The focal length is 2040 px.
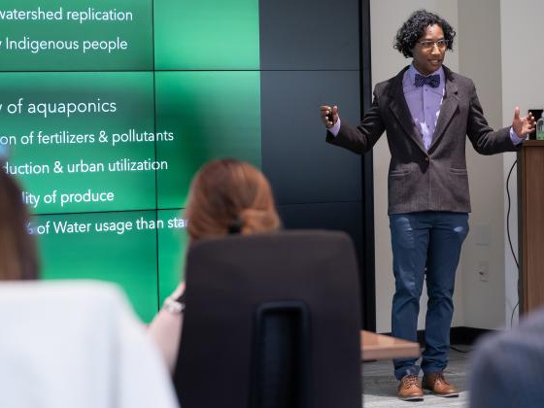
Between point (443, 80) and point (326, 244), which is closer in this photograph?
point (326, 244)

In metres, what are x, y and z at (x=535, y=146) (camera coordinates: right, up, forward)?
(1.38, 0.30, 10.71)

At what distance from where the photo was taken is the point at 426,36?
34.6 feet

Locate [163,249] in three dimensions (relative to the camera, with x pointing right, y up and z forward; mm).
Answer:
(-590, -246, 11117)

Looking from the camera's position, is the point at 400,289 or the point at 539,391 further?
the point at 400,289

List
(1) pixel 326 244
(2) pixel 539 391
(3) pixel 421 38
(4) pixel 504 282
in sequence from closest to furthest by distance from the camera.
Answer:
(2) pixel 539 391 < (1) pixel 326 244 < (3) pixel 421 38 < (4) pixel 504 282

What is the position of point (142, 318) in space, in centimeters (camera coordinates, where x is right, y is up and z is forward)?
(-71, -62, 1111)

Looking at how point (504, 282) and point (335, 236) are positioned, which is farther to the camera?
point (504, 282)

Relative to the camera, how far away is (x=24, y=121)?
35.0ft

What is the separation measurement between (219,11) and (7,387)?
30.9ft

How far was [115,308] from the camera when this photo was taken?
6.46ft

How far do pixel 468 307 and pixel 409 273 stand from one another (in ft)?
8.93

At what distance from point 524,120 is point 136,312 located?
2.44 m

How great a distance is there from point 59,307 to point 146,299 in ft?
30.1

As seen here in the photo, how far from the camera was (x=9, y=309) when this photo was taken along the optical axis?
1923 mm

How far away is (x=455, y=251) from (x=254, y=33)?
68.9 inches

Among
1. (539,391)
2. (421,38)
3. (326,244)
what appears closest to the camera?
(539,391)

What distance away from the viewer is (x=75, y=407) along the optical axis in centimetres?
196

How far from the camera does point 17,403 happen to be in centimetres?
193

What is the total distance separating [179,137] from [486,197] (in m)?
2.60

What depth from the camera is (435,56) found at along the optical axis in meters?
10.5

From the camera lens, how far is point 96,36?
10856 millimetres

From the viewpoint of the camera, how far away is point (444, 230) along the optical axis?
10668mm
